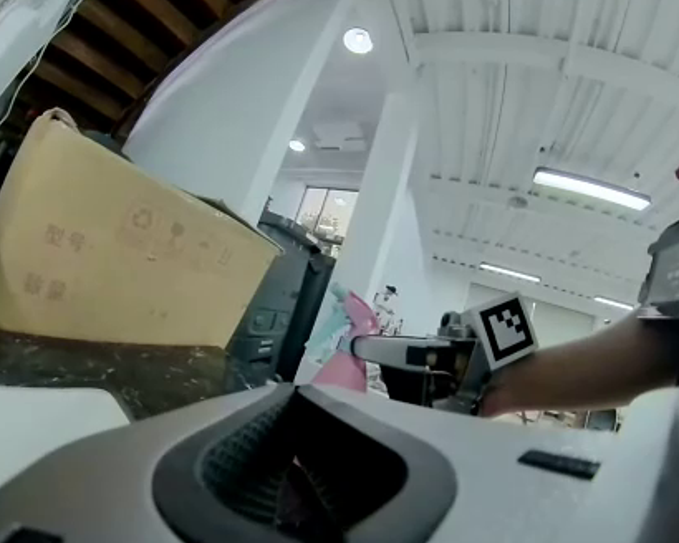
Along the viewing axis, pixel (110, 106) lies beyond the bottle at (341, 376) by 0.84 m.
Pixel (512, 153) sits 2.22 m from the camera.
Pixel (509, 257) lies at roughly 4.27 m from the camera.
Measured from the camera, pixel (471, 65) is 1.47 m away.
